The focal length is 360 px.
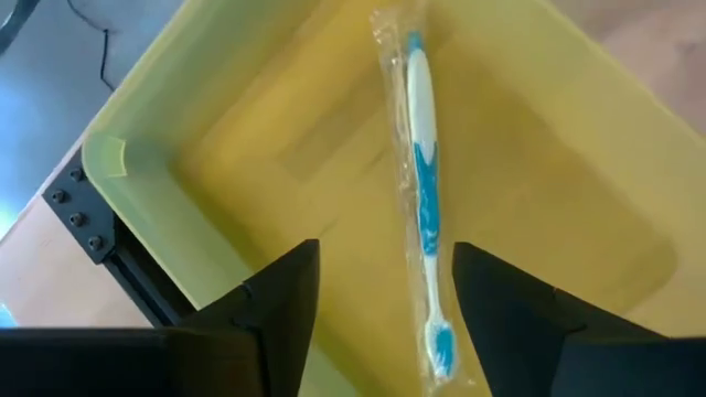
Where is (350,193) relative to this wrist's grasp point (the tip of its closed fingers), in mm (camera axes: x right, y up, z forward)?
(-13, 24, 102)

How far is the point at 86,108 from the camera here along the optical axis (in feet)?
4.223

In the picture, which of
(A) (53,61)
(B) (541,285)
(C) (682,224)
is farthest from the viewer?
(A) (53,61)

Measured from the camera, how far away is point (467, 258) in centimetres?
9.3

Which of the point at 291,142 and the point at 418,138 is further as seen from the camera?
the point at 291,142

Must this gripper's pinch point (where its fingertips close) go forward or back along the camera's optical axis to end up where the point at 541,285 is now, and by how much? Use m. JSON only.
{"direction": "back", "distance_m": 0.034}

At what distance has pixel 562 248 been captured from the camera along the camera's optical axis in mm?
191

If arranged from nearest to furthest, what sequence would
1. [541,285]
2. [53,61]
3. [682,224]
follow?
[541,285] < [682,224] < [53,61]

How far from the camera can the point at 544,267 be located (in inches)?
7.58

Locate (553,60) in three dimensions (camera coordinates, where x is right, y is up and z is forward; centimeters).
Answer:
(10.5, 7.5, 18.8)

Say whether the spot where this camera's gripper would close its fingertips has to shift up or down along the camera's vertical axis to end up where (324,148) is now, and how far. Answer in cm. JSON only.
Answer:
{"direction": "up", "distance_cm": 5.1}

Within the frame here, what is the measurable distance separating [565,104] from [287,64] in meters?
0.158

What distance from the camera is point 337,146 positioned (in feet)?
0.697

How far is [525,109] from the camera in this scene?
19.1 centimetres

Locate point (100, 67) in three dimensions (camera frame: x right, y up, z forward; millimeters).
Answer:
(-912, 480, 1267)

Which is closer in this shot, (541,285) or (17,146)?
(541,285)

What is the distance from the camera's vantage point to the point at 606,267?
0.186m

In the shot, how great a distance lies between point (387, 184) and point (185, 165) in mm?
130

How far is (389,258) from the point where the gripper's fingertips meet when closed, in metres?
0.095

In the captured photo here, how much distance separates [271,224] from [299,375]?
0.474 ft

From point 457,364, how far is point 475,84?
15.5cm

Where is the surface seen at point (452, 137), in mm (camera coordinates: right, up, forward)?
(55, 36, 200)

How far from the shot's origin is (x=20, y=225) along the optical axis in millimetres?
261

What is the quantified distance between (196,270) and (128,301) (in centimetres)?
9.6

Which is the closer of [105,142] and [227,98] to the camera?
[105,142]

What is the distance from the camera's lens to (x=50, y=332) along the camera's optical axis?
3.6 centimetres

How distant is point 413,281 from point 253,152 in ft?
0.408
